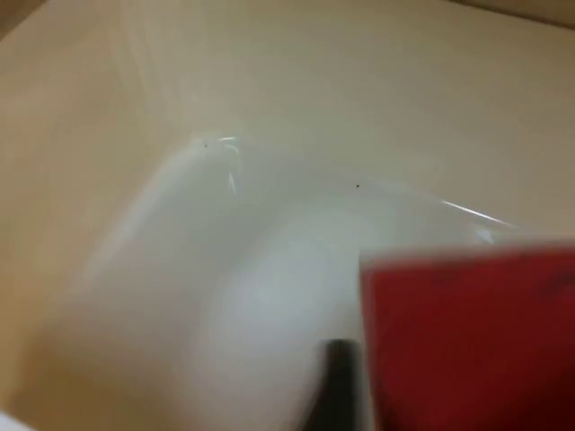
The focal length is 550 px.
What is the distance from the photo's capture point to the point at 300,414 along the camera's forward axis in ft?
0.876

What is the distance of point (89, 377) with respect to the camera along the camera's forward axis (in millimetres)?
281

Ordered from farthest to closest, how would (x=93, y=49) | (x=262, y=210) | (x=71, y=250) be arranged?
(x=262, y=210), (x=71, y=250), (x=93, y=49)

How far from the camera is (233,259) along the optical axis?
1.036 ft

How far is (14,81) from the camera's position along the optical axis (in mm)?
234

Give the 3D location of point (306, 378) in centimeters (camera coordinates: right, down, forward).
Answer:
(1.0, 7.4, 27.7)

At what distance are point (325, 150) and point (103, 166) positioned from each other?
0.134m

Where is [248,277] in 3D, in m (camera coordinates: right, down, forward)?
(-0.022, 0.026, 0.309)

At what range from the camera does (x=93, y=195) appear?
0.993ft

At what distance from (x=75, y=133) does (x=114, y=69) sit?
4.0cm

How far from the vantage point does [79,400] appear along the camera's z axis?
274 millimetres

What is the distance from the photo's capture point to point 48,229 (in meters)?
0.279

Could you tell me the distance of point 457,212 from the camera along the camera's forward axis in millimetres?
330

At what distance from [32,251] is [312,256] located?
0.488 feet

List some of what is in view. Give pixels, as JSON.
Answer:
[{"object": "red block", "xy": [466, 341]}]

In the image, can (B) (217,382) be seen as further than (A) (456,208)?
No

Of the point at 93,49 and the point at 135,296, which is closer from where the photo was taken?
the point at 93,49

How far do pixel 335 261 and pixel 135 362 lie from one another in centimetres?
12.2
